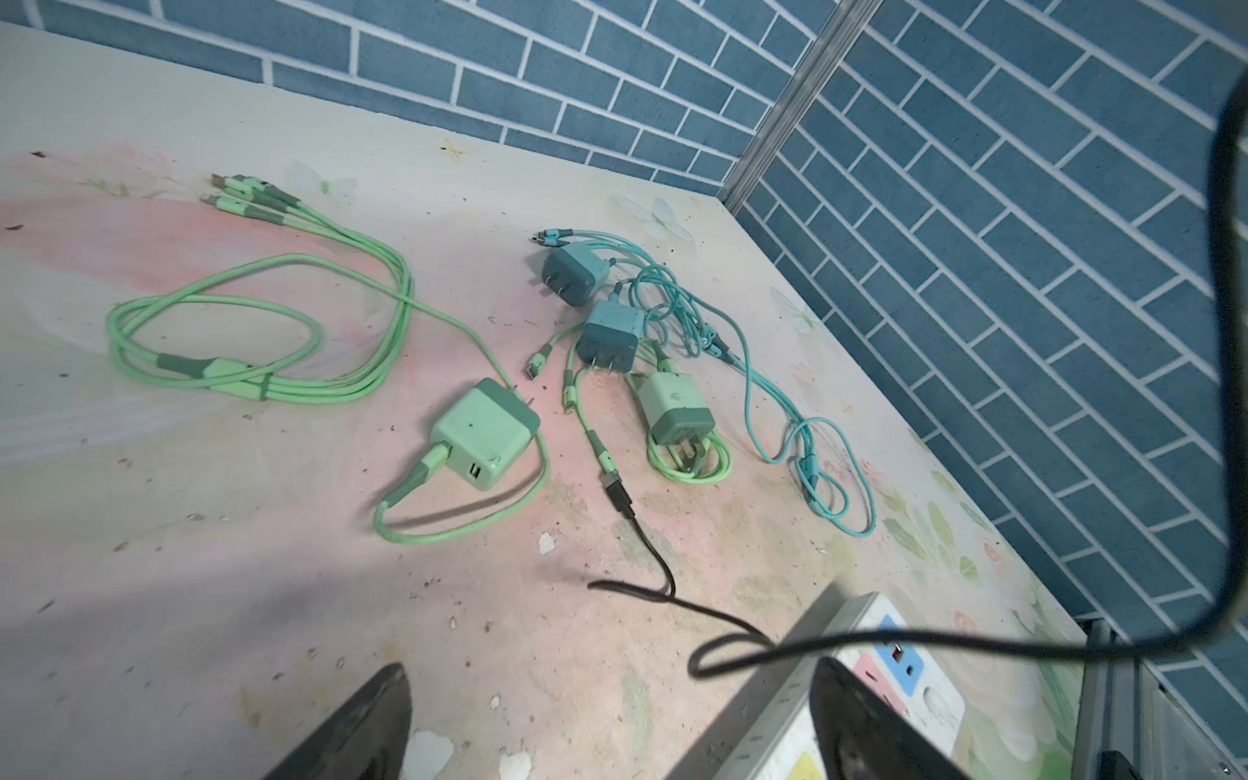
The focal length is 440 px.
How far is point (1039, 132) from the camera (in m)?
0.484
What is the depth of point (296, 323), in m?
0.243
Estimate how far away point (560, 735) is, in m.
0.191
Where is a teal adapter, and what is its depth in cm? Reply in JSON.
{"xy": [608, 342], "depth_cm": 31.9}
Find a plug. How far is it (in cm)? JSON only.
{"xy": [574, 269], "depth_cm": 35.5}
